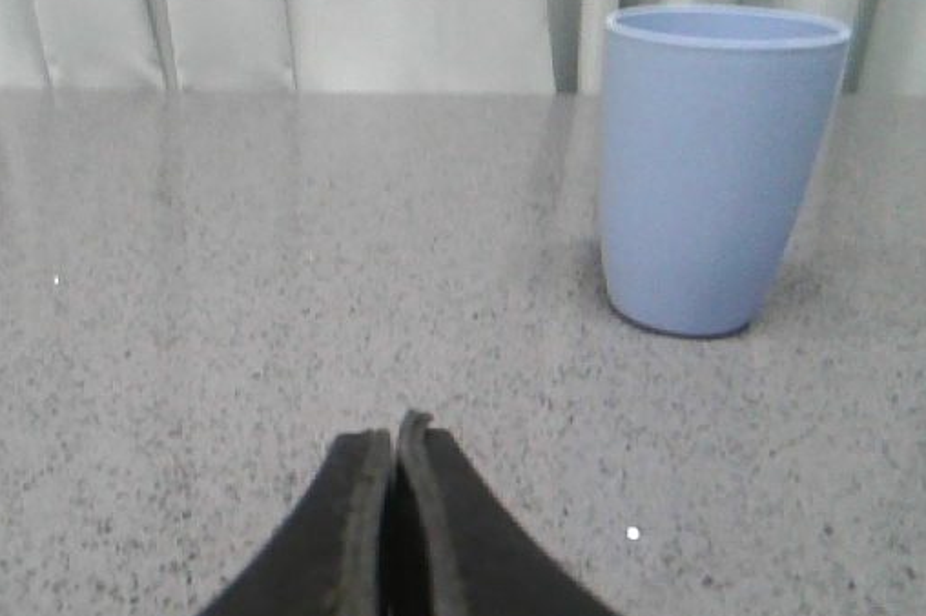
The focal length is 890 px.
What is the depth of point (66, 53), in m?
0.664
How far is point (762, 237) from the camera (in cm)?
30.4
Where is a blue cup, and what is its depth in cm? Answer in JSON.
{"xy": [720, 90], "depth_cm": 27.5}
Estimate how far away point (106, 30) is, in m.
0.653
